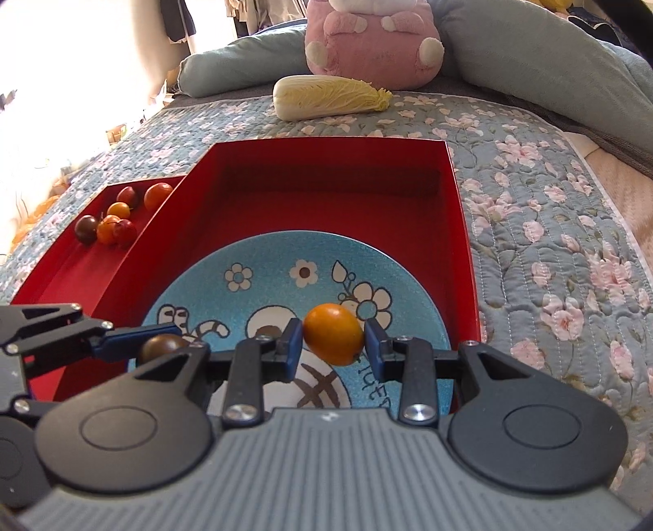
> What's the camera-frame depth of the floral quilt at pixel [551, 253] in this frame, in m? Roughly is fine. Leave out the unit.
0.22
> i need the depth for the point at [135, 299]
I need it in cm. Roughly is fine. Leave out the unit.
20
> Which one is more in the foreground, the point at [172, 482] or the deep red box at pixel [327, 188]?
point at [172, 482]
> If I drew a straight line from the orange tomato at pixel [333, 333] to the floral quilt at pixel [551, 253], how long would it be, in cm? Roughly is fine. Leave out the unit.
21
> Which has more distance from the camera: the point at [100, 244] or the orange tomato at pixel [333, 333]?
point at [100, 244]
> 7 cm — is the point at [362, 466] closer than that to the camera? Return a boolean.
true
